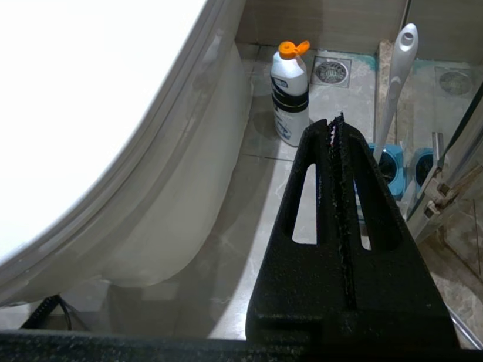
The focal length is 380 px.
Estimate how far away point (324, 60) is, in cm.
99.3
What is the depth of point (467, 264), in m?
0.61
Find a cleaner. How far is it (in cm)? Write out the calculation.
Pixel: (290, 94)
Opposite edges: (271, 94), (308, 94)
Size in the image = 308 - 271 = 37 px
True size ≈ 7.2 cm
Distance from the camera = focal length × true size / size in the image = 380 × 7.2 / 37 = 73.9 cm
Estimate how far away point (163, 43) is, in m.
0.40
